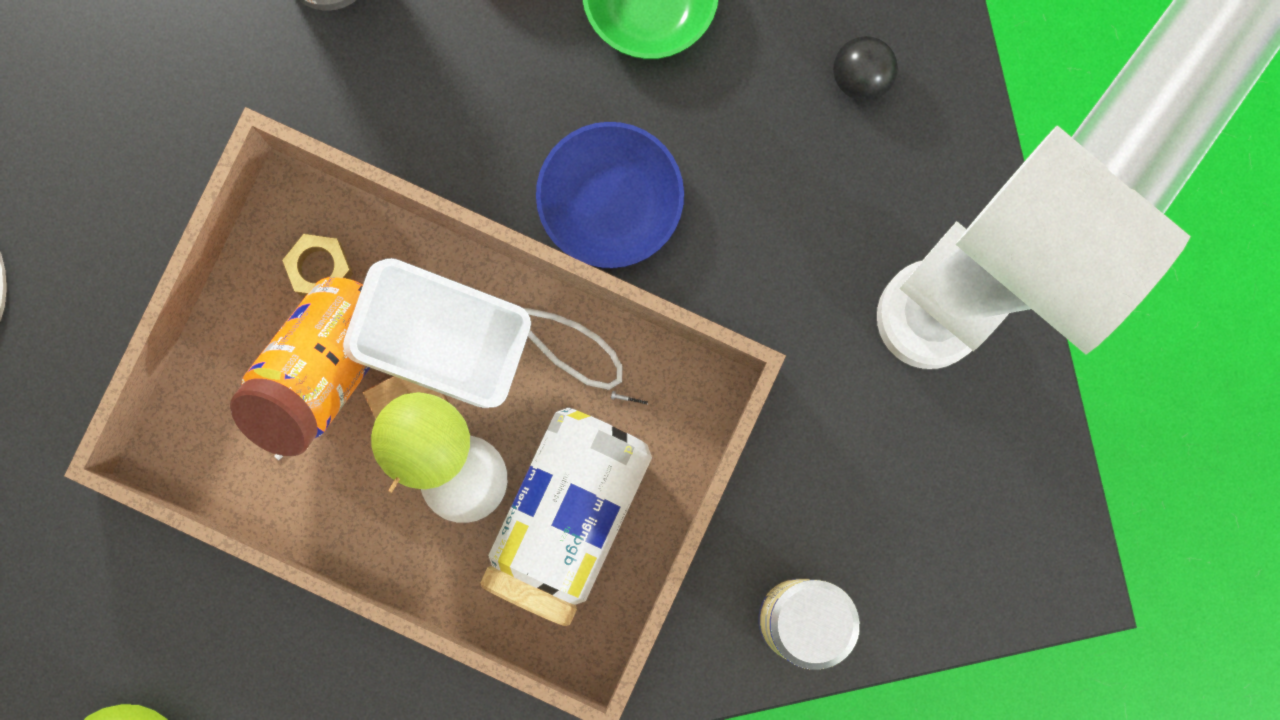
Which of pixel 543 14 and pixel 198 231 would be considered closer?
pixel 198 231

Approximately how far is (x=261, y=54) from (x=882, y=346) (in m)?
0.464

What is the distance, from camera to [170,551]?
1.373 m

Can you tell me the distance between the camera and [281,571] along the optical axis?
1297 millimetres

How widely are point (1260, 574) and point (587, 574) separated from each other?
3.498ft

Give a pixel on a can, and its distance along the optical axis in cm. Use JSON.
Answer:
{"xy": [809, 623], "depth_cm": 123.6}

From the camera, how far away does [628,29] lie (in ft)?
4.608

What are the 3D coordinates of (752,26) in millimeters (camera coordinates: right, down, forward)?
(76, -227, 1409)

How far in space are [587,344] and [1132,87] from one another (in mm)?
705

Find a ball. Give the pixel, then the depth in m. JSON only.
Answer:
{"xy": [865, 68], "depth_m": 1.363}

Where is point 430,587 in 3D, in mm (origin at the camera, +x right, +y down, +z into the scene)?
(-138, 150, 1368)

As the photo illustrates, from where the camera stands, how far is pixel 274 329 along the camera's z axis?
1.385m

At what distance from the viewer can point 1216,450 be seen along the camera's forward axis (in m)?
2.151

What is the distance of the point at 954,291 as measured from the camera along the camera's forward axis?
1.039 metres

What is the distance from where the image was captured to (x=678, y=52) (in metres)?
1.380

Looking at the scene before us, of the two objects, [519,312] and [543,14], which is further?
[543,14]

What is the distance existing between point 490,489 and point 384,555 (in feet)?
0.317

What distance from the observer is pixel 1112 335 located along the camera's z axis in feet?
7.095
